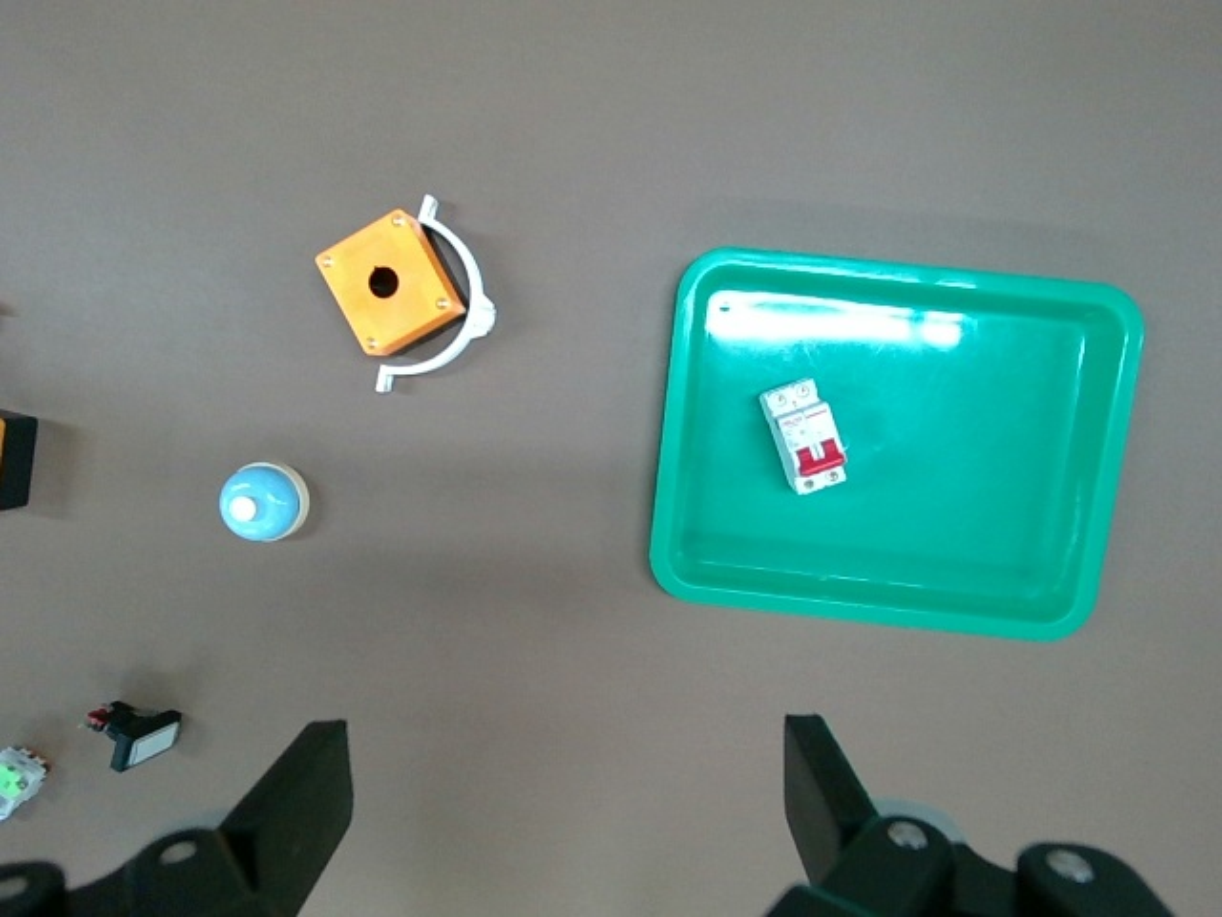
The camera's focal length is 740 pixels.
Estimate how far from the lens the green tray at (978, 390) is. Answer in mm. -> 553 mm
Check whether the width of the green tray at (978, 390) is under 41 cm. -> Yep
